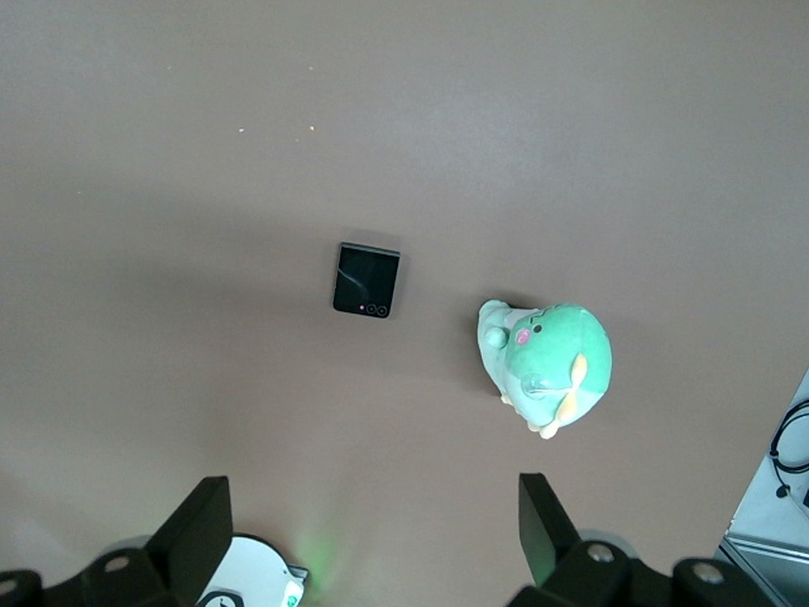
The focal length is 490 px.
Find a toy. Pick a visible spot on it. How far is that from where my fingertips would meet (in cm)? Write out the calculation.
Where the fingertips would meet: at (375, 483), depth ≈ 16.4 cm
Toy: at (546, 357), depth ≈ 45.5 cm
Ahead = object depth − fingertip depth = 45.5 − 16.4 = 29.1 cm
Right of the fingertips ≈ 14.0 cm
Down from the fingertips ≈ -1.2 cm
Straight-line distance = √(ahead² + right² + down²) = √(29.1² + 14.0² + (-1.2)²) = 32.3 cm
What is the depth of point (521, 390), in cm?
47.2
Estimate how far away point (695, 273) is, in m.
0.609
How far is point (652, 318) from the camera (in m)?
0.622
